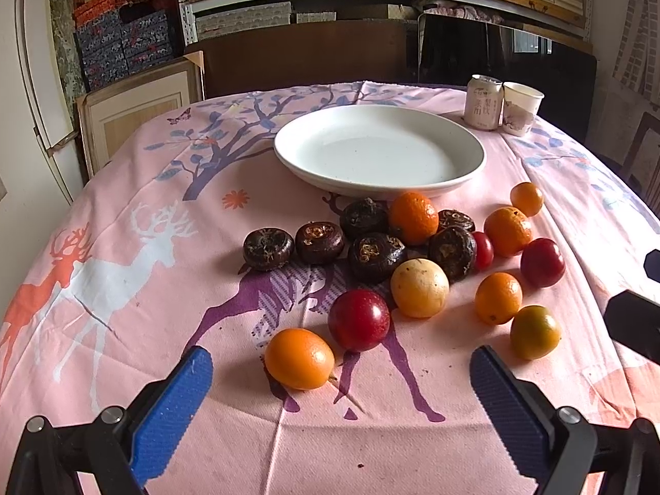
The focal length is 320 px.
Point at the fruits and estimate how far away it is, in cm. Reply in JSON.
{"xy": [419, 288], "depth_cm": 20.3}
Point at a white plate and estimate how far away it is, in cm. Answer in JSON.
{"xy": [379, 151], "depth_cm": 38.9}
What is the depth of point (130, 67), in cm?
99.5
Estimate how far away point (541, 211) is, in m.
0.303
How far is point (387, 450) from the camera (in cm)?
15.1
